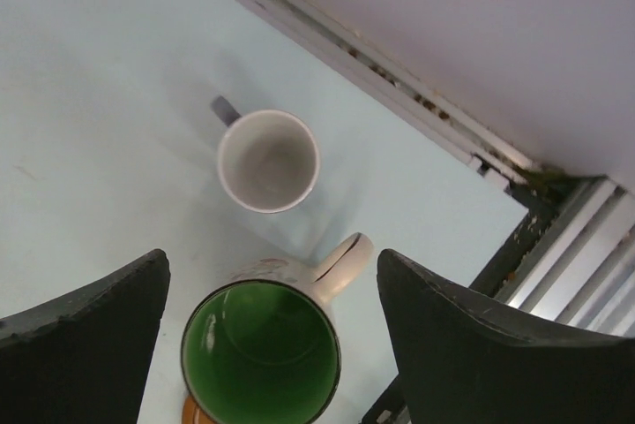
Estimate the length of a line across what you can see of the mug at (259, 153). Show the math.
Physical size: about 6.6 cm
Edge pixels: (218, 158), (316, 147)
Size in pixels = sqrt((316 - 218)^2 + (158 - 147)^2) = 99 px
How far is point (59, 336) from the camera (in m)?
0.075
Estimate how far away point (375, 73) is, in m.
0.344
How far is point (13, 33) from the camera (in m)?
0.358
